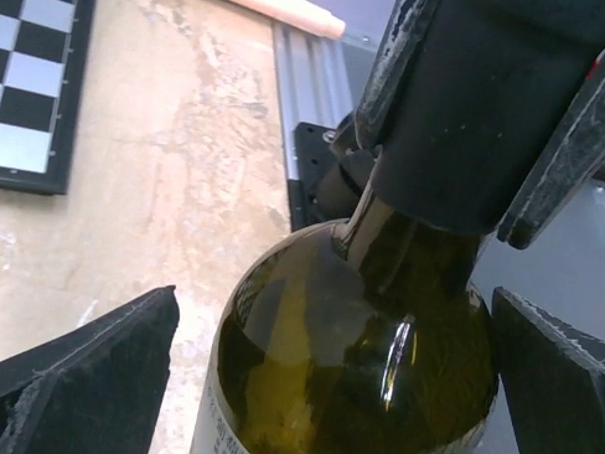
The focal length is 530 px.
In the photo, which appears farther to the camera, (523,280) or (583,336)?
(523,280)

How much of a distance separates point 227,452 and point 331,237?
0.178 feet

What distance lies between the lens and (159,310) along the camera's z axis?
0.14 meters

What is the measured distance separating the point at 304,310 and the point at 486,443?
424 millimetres

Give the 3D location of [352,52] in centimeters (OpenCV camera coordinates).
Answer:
(6.4, -22.0, 66.3)

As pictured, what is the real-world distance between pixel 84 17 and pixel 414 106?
1.560 feet

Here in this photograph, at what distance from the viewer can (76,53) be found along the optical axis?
0.46 meters

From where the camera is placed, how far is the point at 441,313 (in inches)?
4.43

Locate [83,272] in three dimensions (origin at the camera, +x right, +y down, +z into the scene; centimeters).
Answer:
(-15.3, 3.2, 39.6)

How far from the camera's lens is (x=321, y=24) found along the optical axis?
2.065 ft

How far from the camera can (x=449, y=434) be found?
11.3 centimetres

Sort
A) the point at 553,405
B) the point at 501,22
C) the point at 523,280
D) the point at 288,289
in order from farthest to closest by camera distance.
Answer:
the point at 523,280
the point at 288,289
the point at 553,405
the point at 501,22

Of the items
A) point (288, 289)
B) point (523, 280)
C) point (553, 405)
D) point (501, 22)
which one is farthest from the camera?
point (523, 280)

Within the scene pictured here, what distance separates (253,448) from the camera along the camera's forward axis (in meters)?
0.12

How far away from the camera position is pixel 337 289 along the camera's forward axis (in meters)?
0.11

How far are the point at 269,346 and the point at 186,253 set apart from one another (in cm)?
33.1

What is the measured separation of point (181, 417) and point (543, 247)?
0.48 metres

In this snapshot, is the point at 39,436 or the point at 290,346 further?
the point at 290,346

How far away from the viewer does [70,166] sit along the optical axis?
1.342 feet

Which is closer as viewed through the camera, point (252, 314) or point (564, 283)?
point (252, 314)

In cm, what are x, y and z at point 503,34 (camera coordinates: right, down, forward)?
(3.0, -2.9, 7.6)

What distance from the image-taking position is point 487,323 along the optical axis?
12.8cm

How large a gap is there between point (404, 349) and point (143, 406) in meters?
0.06
